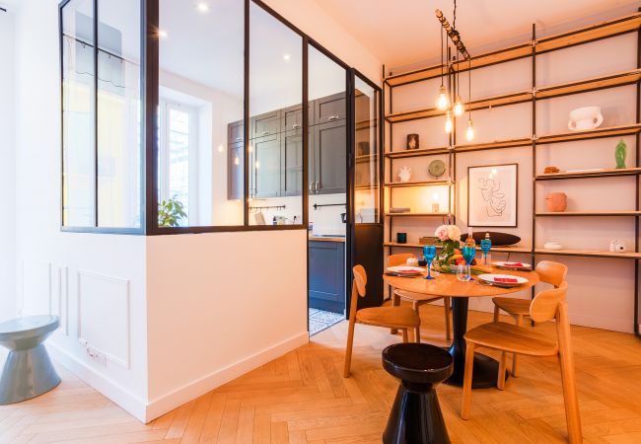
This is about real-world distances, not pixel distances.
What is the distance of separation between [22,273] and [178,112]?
2.29m

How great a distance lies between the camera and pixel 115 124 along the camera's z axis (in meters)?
2.39

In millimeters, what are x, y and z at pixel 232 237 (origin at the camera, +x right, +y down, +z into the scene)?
(-630, 109, 2262)

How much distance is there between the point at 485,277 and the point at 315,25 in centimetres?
273

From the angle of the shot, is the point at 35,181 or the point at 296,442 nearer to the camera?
the point at 296,442

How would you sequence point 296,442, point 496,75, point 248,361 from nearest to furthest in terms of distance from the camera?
1. point 296,442
2. point 248,361
3. point 496,75

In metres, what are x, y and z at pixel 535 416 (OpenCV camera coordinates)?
(1.24, 1.12, 1.82)

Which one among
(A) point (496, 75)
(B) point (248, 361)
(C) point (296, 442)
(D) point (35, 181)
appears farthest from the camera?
(A) point (496, 75)

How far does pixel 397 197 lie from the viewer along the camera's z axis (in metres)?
4.39

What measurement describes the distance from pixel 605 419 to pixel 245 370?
223cm

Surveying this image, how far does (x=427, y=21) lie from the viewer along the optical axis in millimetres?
3326

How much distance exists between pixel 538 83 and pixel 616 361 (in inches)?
111

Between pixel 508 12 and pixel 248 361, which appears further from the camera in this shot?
pixel 508 12

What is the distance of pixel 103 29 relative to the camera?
2.39 meters

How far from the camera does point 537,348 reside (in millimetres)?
1677

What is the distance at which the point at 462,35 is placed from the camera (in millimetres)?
3604

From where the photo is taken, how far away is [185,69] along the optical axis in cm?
373

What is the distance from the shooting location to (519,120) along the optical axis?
363 cm

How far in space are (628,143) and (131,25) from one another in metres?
4.40

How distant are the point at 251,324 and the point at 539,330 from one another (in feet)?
9.41

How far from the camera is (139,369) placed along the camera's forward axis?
1823mm

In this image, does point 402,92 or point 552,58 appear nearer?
point 552,58

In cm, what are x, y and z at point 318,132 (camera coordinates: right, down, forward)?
(-3, -111, 394)
